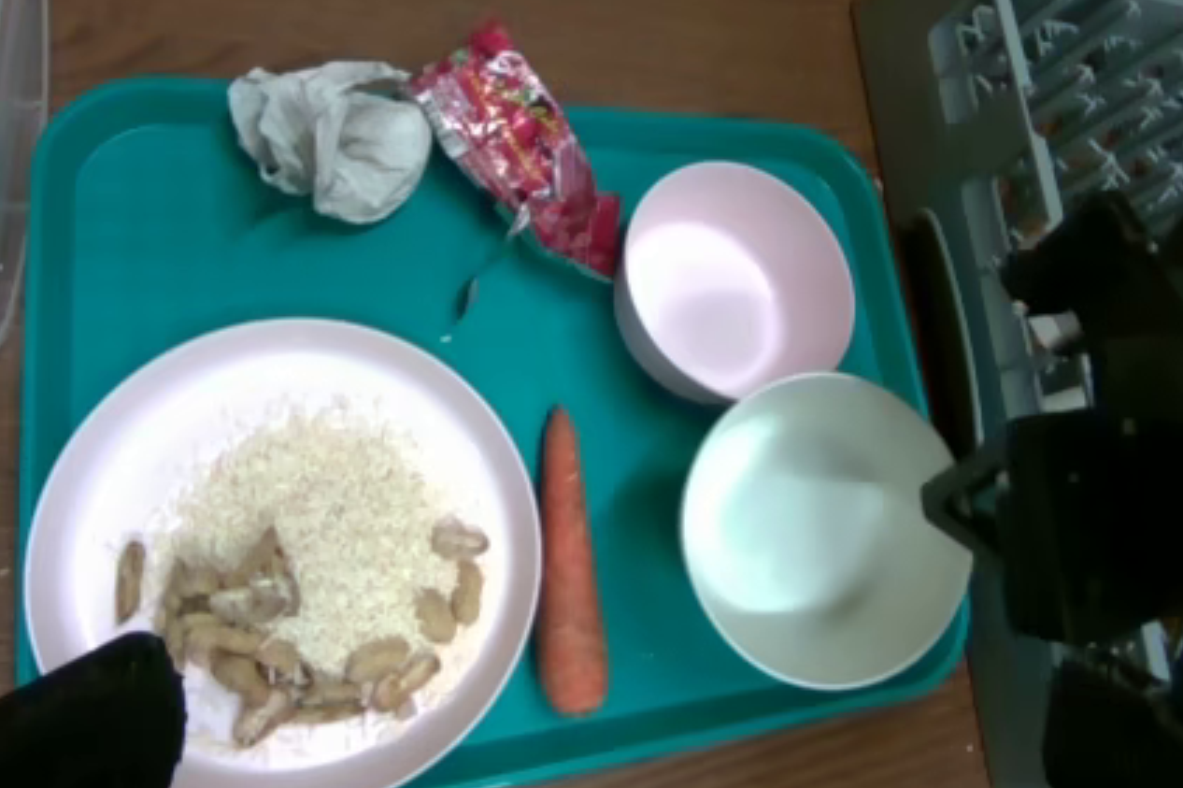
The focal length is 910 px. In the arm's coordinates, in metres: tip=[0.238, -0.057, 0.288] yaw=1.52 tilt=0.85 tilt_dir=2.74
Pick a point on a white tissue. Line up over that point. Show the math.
White tissue: at (337, 138)
Going straight down, the gripper lands at: (335, 671)
Offset right in the image ≈ -0.024 m
Offset up in the image ≈ 0.204 m
Image right, in the arm's axes = (cos(yaw), sin(yaw)) = (cos(1.52), sin(1.52)) = (0.051, 0.999)
Image up, in the arm's axes = (-sin(yaw), cos(yaw)) = (-0.999, 0.051)
Move = offset right × image right + offset up × image up = -0.024 × (0.051, 0.999) + 0.204 × (-0.999, 0.051) = (-0.205, -0.014) m
Target = tip + move = (0.238, -0.057) + (-0.205, -0.014) = (0.033, -0.071) m
Length of the move = √((-0.205)² + (-0.014)²) = 0.205 m
Lined up before the move (within 0.02 m)? 0.205 ≥ 0.02, so no
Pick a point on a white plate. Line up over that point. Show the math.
White plate: at (211, 388)
Going straight down, the gripper lands at: (335, 671)
Offset right in the image ≈ -0.058 m
Offset up in the image ≈ 0.106 m
Image right, in the arm's axes = (cos(yaw), sin(yaw)) = (cos(1.52), sin(1.52)) = (0.051, 0.999)
Image up, in the arm's axes = (-sin(yaw), cos(yaw)) = (-0.999, 0.051)
Move = offset right × image right + offset up × image up = -0.058 × (0.051, 0.999) + 0.106 × (-0.999, 0.051) = (-0.109, -0.053) m
Target = tip + move = (0.238, -0.057) + (-0.109, -0.053) = (0.129, -0.110) m
Length of the move = √((-0.109)² + (-0.053)²) = 0.121 m
Lined up before the move (within 0.02 m)? 0.121 ≥ 0.02, so no
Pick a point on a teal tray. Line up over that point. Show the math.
Teal tray: at (175, 250)
Going straight down, the gripper lands at: (335, 671)
Offset right in the image ≈ -0.082 m
Offset up in the image ≈ 0.167 m
Image right, in the arm's axes = (cos(yaw), sin(yaw)) = (cos(1.52), sin(1.52)) = (0.051, 0.999)
Image up, in the arm's axes = (-sin(yaw), cos(yaw)) = (-0.999, 0.051)
Move = offset right × image right + offset up × image up = -0.082 × (0.051, 0.999) + 0.167 × (-0.999, 0.051) = (-0.171, -0.073) m
Target = tip + move = (0.238, -0.057) + (-0.171, -0.073) = (0.067, -0.130) m
Length of the move = √((-0.171)² + (-0.073)²) = 0.186 m
Lined up before the move (within 0.02 m)? 0.186 ≥ 0.02, so no
